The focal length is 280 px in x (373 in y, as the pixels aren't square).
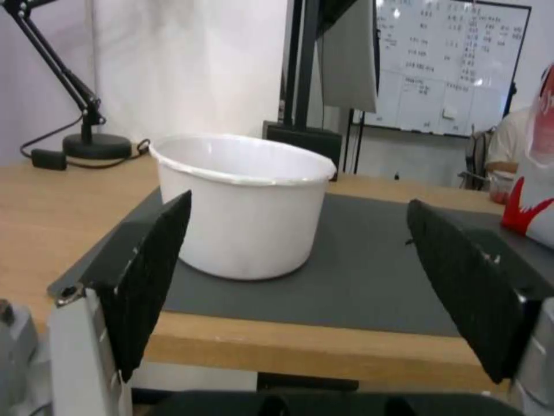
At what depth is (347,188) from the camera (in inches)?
27.42

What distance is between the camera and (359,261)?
0.377m

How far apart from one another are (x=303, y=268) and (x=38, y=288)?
26.7cm

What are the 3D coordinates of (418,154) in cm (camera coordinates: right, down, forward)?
(158.3, -45.5, 313.6)

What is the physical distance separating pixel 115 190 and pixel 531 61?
3.760m

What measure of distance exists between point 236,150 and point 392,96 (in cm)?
273.0

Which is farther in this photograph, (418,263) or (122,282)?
(418,263)

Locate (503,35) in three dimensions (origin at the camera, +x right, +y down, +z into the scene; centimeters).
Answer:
(218.1, -125.0, 267.8)

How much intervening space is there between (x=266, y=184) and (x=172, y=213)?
0.496 ft

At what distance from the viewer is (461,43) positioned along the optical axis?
267.7 cm

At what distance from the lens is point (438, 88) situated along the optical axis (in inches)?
109.52

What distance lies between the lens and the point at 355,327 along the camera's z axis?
0.876 feet

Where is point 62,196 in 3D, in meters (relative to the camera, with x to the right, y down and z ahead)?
(-0.337, -0.014, 0.432)

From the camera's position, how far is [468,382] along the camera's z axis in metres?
0.250

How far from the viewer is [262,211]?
0.880ft

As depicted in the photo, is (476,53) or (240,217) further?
(476,53)

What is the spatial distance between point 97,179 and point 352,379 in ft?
1.667

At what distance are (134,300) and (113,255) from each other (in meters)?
0.012

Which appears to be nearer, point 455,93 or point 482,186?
point 482,186

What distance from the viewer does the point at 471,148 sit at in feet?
7.039

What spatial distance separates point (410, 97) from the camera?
279.1 centimetres

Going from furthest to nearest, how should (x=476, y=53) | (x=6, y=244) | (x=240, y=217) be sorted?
(x=476, y=53), (x=6, y=244), (x=240, y=217)

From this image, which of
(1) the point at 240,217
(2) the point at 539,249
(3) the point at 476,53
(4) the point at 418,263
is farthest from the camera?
(3) the point at 476,53
